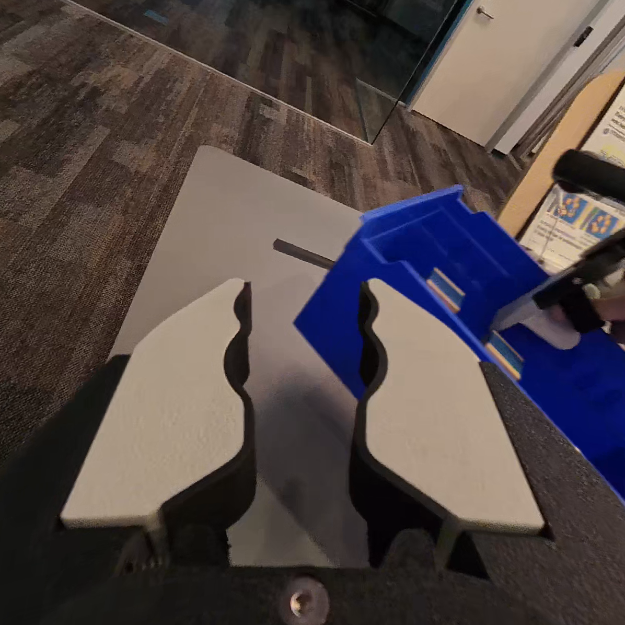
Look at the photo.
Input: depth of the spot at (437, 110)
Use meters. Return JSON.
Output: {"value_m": 4.01}
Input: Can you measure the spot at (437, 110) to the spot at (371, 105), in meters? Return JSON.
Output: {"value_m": 0.83}
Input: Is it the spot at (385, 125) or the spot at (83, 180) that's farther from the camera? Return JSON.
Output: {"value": "spot at (385, 125)"}
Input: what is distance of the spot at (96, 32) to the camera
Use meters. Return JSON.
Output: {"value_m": 2.24}
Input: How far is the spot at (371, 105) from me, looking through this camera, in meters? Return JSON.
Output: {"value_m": 3.57}
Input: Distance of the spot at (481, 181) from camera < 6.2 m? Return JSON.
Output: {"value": true}
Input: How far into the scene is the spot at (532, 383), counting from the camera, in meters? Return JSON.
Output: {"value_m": 0.40}
